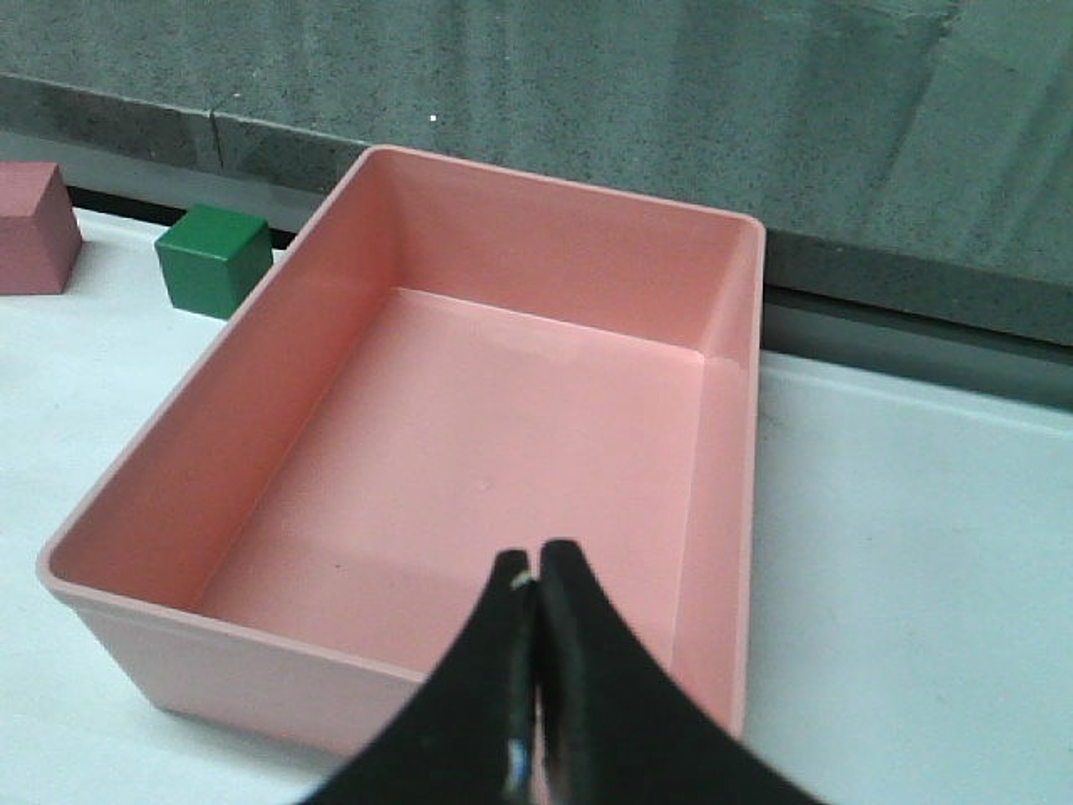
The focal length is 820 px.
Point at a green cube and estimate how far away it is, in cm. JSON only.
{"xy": [213, 255], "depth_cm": 49.7}
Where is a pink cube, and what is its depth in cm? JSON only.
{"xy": [39, 230], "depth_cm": 50.1}
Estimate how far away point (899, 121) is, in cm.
61.9
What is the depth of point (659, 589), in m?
0.41
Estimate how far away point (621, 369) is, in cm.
52.2
